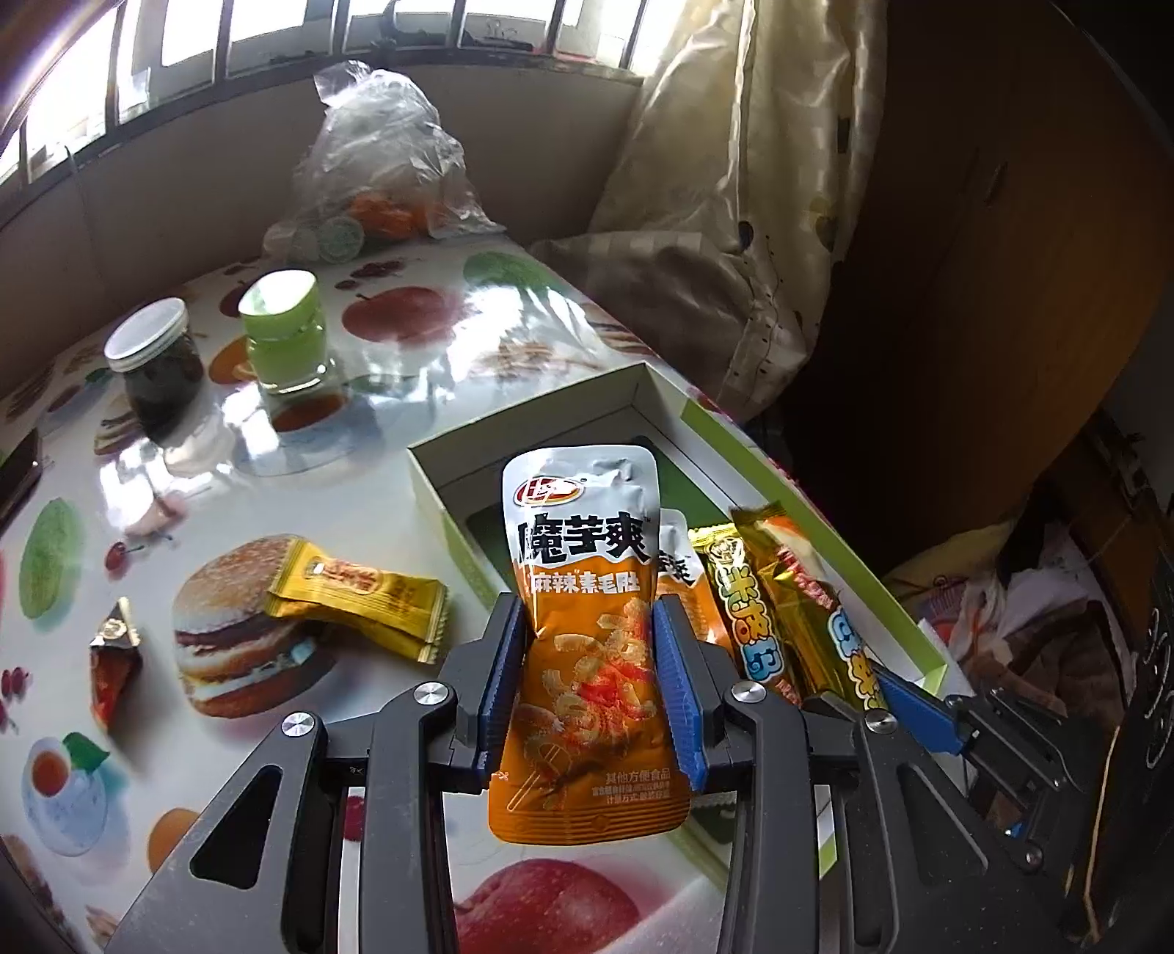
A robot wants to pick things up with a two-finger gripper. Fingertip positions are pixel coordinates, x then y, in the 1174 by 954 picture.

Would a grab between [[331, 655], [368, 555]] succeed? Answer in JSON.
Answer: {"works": true}

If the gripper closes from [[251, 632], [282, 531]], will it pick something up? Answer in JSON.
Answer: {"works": false, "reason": "slips"}

